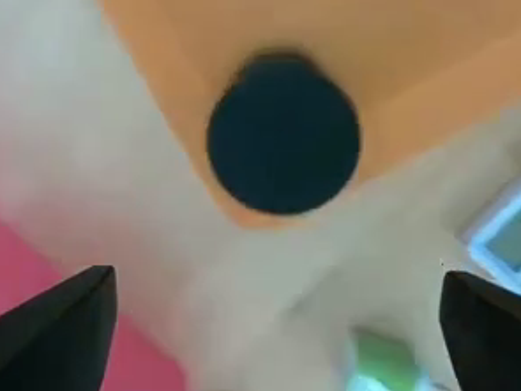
the black-capped sand timer near (283, 135) width (real) (cm) ... 4.6
the black-capped sand timer near (283, 135) depth from viewpoint (cm) ... 17.0
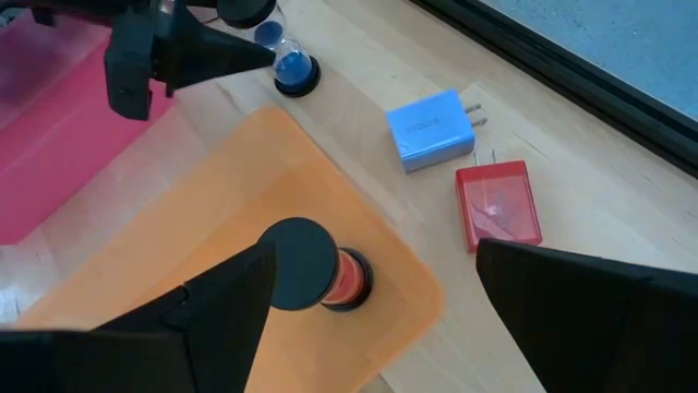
the lavender charger block near (430, 129) width (real) (cm) ... 5.5
the red block near (496, 202) depth from viewpoint (cm) ... 23.3
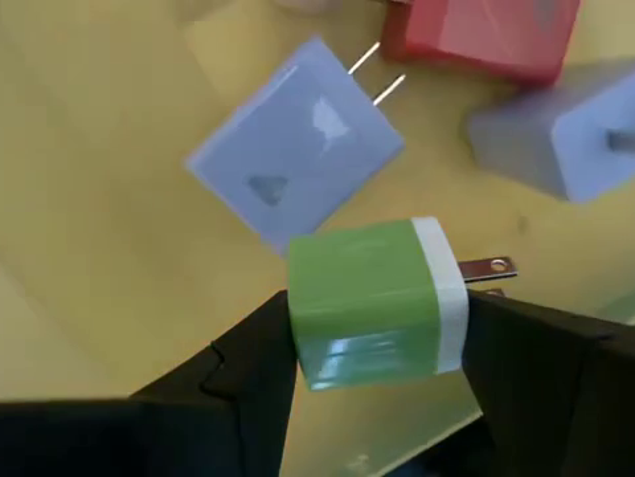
the green-and-white plug block near (369, 312) width (real) (cm) ... 3.8
the green-and-white plug block near (369, 312) depth from viewpoint (cm) ... 9.0
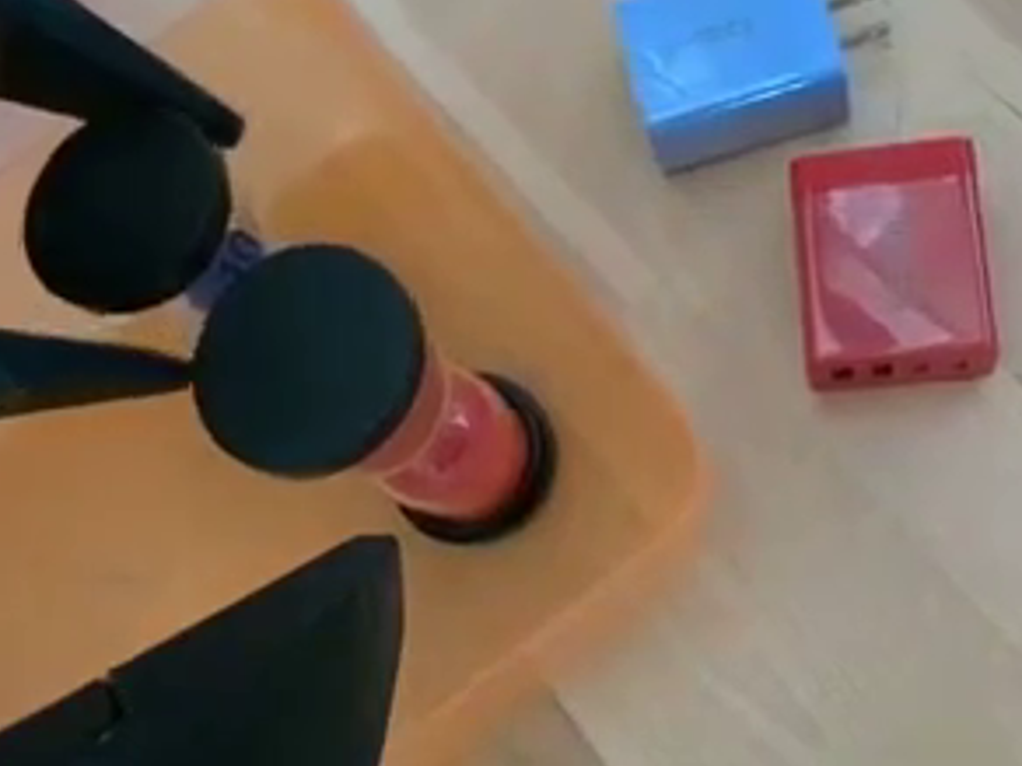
the red charger block near (887, 264) width (real) (cm) ... 4.5
the red charger block near (887, 264) depth from viewpoint (cm) ... 27.5
